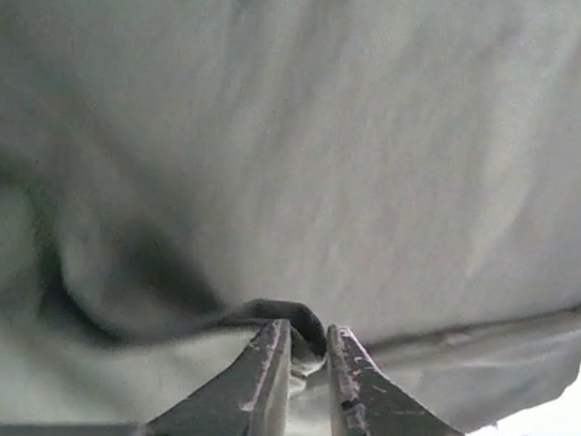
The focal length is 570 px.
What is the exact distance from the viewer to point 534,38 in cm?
22.2

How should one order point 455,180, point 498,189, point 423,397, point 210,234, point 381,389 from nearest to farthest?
1. point 381,389
2. point 210,234
3. point 455,180
4. point 498,189
5. point 423,397

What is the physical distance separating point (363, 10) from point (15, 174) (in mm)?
101

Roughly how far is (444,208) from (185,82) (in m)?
0.140

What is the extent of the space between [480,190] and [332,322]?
9.0 centimetres

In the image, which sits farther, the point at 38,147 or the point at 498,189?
the point at 498,189

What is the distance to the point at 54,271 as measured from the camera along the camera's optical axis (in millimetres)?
143

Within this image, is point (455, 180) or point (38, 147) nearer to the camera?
point (38, 147)

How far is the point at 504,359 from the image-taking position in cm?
37.9

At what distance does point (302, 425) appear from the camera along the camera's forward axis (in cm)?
25.9

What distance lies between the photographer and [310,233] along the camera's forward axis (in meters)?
0.200

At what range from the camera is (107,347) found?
0.531 ft

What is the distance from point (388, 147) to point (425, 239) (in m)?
0.062

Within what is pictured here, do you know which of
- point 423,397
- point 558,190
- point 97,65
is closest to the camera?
point 97,65

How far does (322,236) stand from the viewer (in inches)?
8.07

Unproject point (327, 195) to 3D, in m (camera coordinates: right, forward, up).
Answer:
(0.013, 0.195, 0.007)

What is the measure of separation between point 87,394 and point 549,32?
214mm

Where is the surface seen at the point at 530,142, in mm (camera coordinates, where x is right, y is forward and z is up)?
(111, 261, 35)

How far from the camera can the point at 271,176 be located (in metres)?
0.175

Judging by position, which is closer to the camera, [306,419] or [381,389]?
[381,389]

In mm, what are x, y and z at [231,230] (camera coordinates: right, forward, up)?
(-18, 176, -4)

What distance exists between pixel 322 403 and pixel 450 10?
0.170 meters

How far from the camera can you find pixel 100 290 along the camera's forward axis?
0.152 metres
